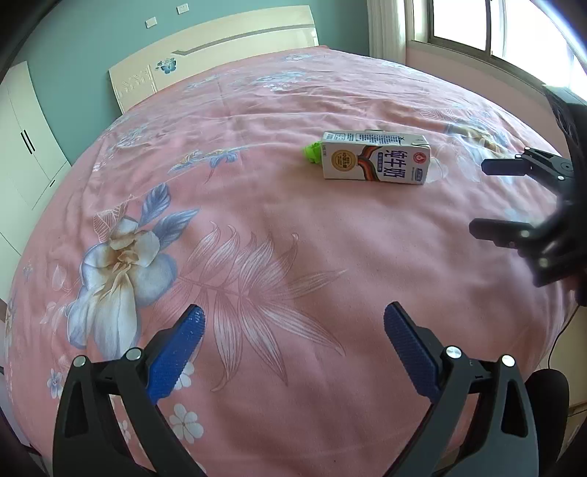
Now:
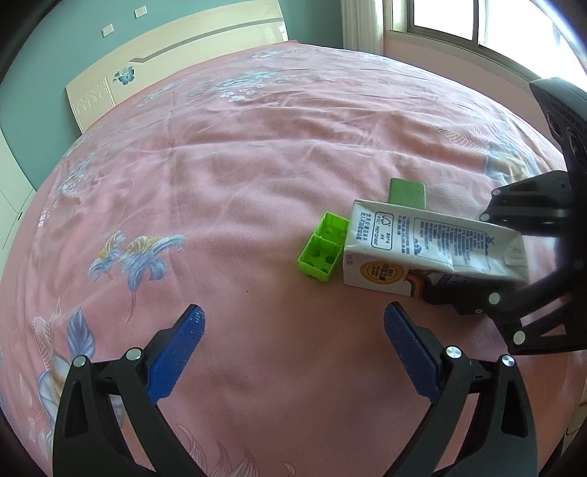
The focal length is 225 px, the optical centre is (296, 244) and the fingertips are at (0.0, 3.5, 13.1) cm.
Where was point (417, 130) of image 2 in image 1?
[399, 109]
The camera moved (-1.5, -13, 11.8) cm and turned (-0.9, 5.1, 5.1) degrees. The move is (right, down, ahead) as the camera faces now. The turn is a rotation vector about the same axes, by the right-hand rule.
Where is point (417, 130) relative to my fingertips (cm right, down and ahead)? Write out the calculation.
Match in image 1: (399, 109)
Lens distortion: too large to triangulate
Estimated depth ≈ 23.6 cm
Right of the camera ≈ 16.0 cm
Down from the camera ≈ -14.9 cm
From the fingertips = (right, down, depth) - fingertips = (16.0, -14.9, 23.6) - (0.0, 3.5, 13.1) = (16.0, -18.4, 10.5) cm
Between the fingers? no
